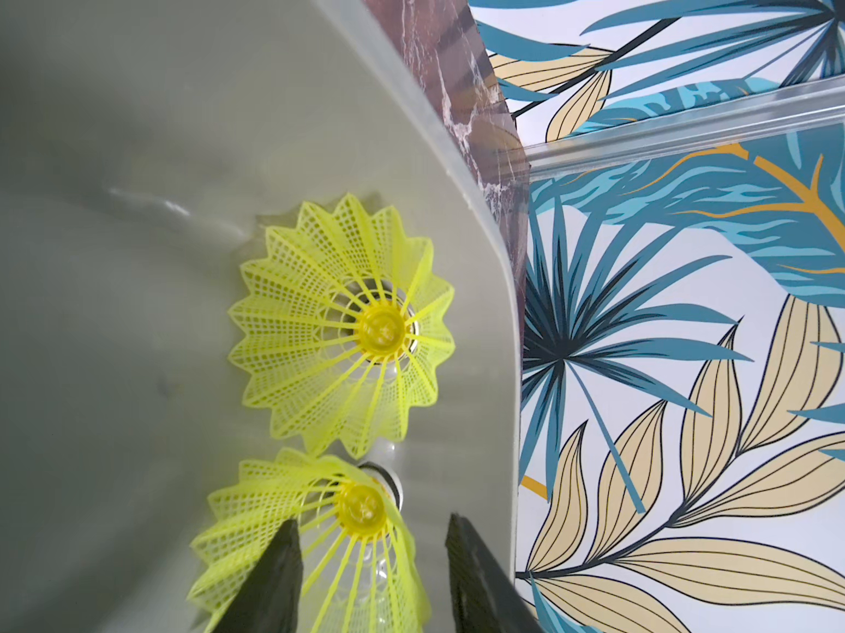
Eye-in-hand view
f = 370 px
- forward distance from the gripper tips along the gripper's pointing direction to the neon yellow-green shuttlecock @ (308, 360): 1.6 in.
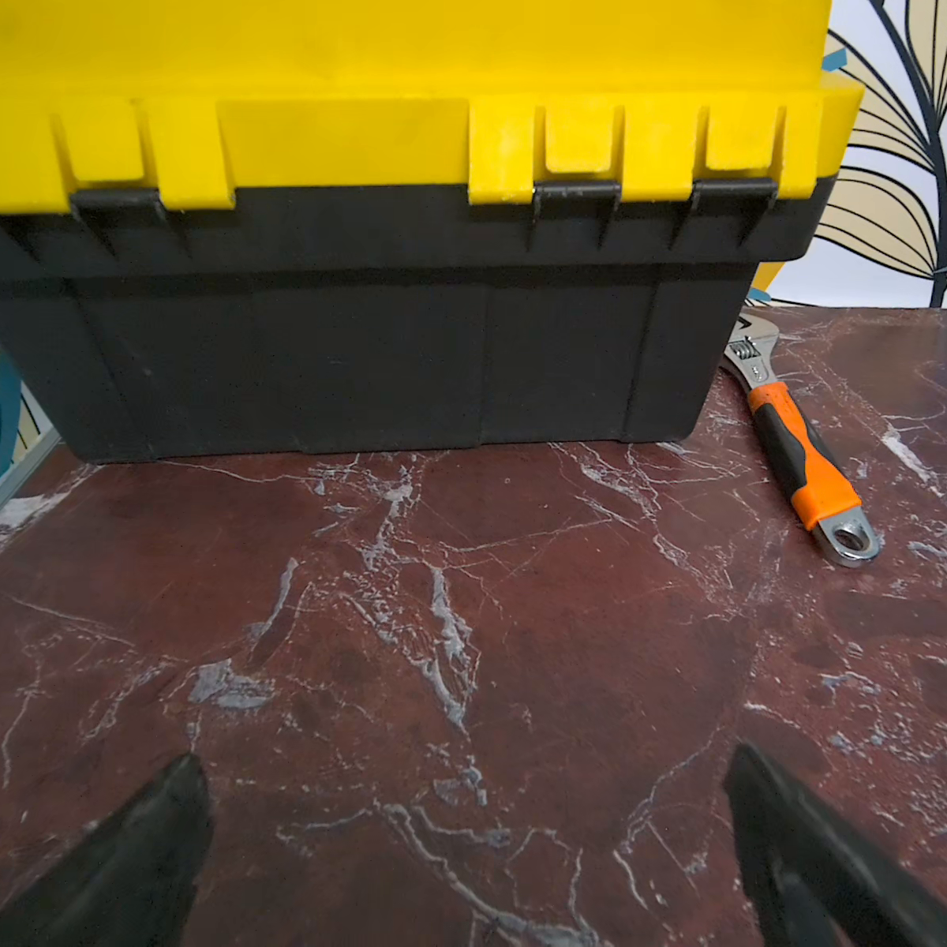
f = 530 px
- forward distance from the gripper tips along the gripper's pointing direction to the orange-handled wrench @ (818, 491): 6.1 in.
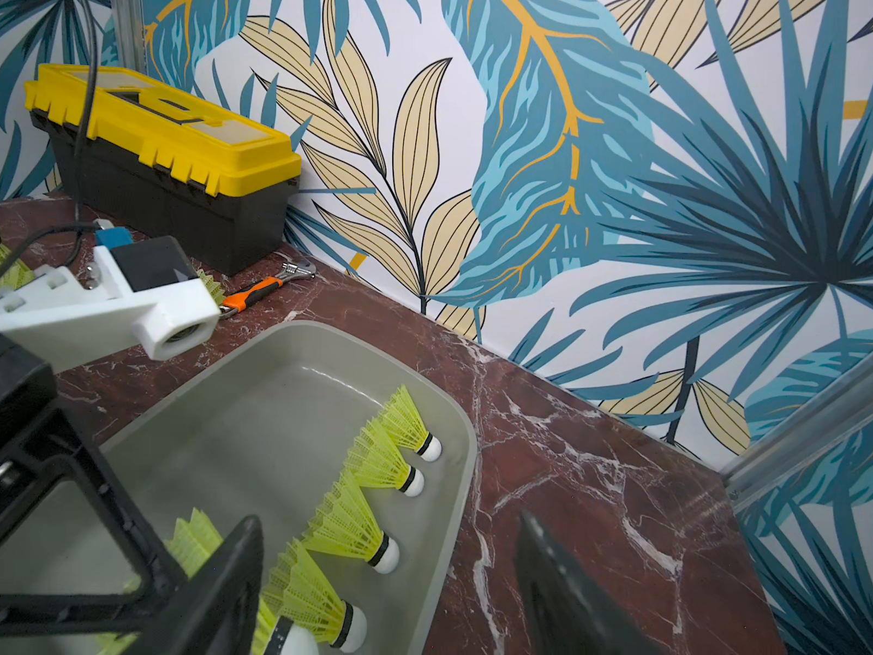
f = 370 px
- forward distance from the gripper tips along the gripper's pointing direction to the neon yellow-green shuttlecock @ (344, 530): 5.2 in.
